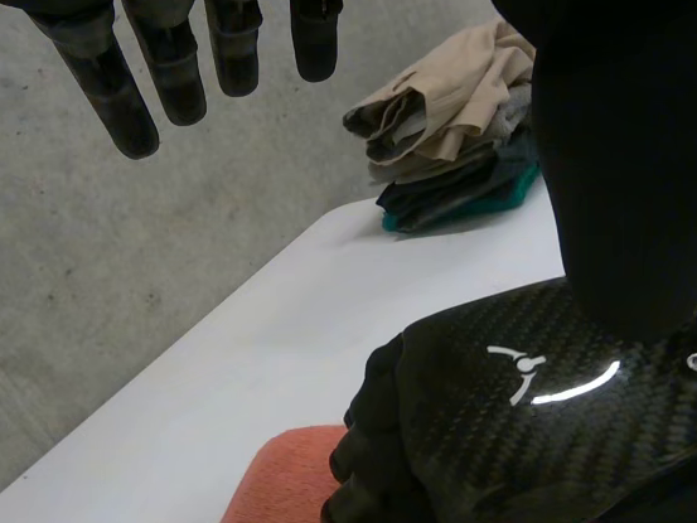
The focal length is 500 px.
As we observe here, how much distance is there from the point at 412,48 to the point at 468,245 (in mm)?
982

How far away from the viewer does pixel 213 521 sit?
1.160 ft

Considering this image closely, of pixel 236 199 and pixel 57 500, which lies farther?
pixel 236 199

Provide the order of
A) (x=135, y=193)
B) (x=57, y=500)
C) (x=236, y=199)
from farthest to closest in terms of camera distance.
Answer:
(x=236, y=199) → (x=135, y=193) → (x=57, y=500)

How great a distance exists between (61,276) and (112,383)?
157 millimetres

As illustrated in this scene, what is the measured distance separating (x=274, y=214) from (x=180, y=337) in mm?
289

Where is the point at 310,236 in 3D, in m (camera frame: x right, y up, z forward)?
(-0.070, 0.046, 0.910)

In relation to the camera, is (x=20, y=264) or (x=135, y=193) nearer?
(x=20, y=264)

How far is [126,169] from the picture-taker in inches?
27.37

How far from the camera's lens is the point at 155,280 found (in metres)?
0.714

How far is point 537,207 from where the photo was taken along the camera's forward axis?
1.953 feet

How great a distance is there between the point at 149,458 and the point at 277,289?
318mm

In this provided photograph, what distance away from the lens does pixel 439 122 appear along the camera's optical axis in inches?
21.63

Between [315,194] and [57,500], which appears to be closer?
[57,500]

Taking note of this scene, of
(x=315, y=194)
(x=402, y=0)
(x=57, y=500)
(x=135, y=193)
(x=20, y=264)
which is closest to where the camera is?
(x=57, y=500)

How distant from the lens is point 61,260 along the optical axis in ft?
2.018

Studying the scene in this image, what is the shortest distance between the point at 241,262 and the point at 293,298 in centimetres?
20.5

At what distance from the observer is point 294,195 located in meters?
0.954

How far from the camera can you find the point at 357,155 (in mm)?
1123

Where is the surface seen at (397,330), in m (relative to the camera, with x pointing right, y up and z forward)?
(0.047, -0.067, 0.480)

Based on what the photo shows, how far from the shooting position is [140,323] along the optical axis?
68.8cm

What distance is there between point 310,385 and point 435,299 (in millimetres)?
152

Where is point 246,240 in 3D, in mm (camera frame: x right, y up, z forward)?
(-177, 37, 852)
